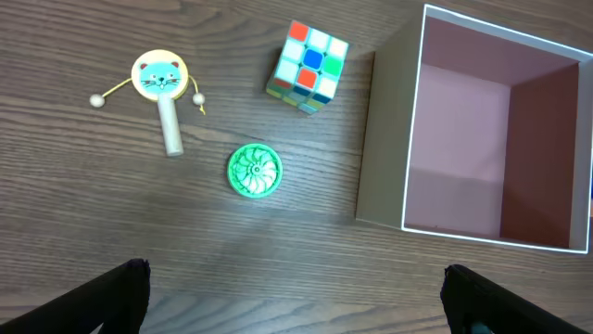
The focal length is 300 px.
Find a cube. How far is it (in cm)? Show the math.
Position in the image: (303, 82)
Endpoints: (294, 105), (323, 33)
Span in pixels = √((323 - 294)² + (105 - 33)²) = 78 px
Physical span ≈ 7.2 cm
Distance from the camera = focal length · physical span / span in pixels = 300 · 7.2 / 78 = 27.7 cm
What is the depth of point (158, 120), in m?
0.287
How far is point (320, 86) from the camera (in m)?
0.266
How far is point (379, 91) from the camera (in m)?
0.313
